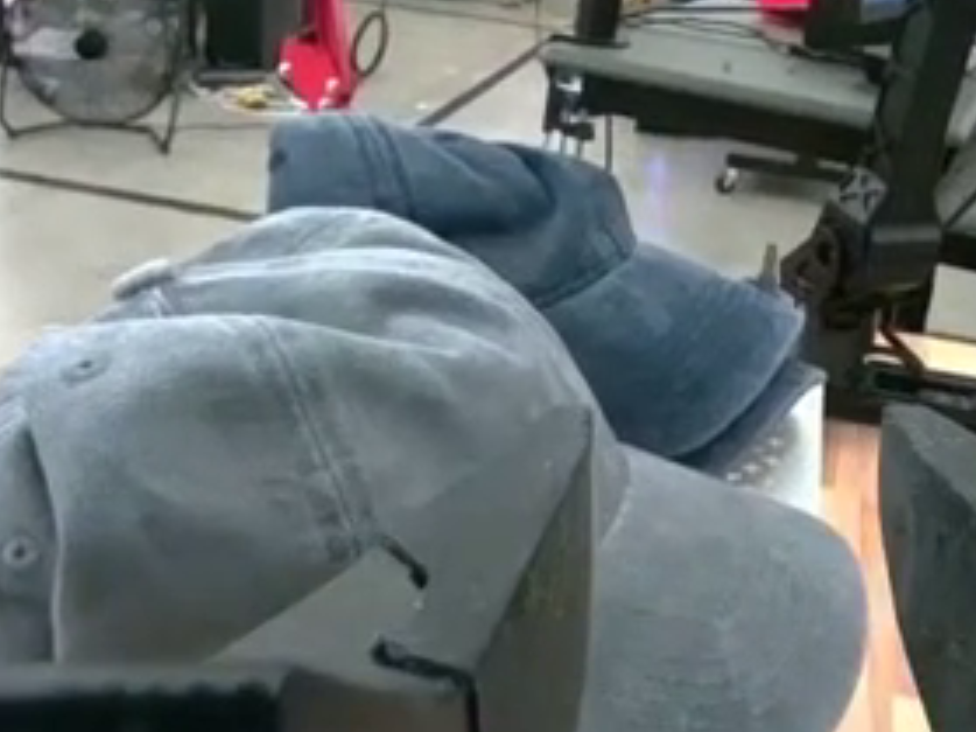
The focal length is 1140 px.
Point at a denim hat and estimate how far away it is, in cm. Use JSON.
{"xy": [680, 334], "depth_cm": 38.1}
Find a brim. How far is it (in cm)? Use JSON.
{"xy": [725, 611], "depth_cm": 25.2}
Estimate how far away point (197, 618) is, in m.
0.204
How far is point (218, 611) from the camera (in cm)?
20.6
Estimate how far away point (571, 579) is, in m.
0.091
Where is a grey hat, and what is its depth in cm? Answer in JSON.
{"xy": [222, 432], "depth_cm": 21.1}
